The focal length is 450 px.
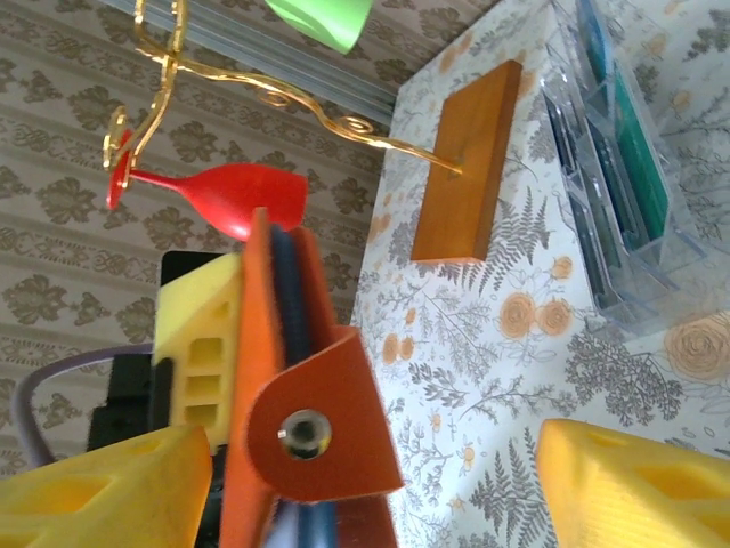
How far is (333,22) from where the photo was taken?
14.94 inches

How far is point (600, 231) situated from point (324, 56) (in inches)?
25.11

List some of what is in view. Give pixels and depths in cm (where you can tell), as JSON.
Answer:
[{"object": "card holder", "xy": [308, 457], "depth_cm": 9.2}, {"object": "curly gold wire stand", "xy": [171, 57]}, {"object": "dark blue credit card", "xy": [288, 280], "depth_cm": 11.6}, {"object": "clear plastic rack", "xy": [616, 263]}]

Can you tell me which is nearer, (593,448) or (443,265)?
(593,448)

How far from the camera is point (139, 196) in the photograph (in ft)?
2.151

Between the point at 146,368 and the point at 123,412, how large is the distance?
20 millimetres

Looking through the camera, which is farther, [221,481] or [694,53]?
[694,53]

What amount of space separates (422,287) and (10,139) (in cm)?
58.5

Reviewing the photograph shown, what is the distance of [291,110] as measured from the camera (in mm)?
762

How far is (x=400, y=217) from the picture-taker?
0.631m

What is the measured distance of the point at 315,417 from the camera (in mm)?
95

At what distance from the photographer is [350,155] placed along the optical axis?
803 millimetres

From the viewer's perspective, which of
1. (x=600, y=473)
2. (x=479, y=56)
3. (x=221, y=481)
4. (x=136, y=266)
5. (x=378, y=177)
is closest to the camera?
(x=600, y=473)

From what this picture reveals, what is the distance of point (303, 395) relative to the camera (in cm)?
9.5

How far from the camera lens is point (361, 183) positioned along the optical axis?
809 millimetres

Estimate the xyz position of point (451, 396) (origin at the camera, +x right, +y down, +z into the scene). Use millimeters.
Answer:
(81, 120, 435)

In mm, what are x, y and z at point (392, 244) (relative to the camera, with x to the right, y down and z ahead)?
(35, -41, 632)

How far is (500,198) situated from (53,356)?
2.013 ft
